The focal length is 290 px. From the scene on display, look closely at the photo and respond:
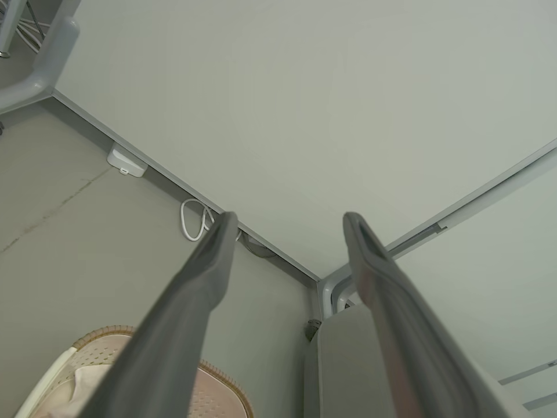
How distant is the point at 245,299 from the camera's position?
79.1cm

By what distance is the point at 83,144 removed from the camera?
0.721 meters

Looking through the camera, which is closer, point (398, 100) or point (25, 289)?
point (25, 289)

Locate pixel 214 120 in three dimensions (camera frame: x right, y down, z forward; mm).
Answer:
(-148, -209, 672)

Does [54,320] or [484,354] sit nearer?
[54,320]

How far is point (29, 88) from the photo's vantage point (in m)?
0.605

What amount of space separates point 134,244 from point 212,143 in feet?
0.968

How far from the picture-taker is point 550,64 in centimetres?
53.4

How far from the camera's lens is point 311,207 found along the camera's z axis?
80.2cm

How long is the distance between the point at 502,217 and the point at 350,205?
1.487 ft

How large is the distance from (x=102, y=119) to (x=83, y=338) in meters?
0.536

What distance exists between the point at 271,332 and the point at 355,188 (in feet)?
1.502

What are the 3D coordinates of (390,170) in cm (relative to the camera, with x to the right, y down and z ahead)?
(29.3, -9.9, 71.5)

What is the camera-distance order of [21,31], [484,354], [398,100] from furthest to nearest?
[484,354] > [21,31] > [398,100]

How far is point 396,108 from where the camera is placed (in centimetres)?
62.2

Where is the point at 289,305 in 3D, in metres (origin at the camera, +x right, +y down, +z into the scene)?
(0.036, 0.306, 0.899)

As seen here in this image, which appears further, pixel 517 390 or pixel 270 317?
pixel 517 390

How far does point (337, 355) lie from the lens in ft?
2.082

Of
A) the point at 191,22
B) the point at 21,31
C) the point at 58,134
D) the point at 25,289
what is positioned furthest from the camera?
the point at 21,31

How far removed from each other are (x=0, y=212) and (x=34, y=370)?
280 mm

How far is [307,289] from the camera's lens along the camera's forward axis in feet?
3.344

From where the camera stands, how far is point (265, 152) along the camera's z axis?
2.334 ft

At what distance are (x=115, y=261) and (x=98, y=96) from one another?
37.8 cm
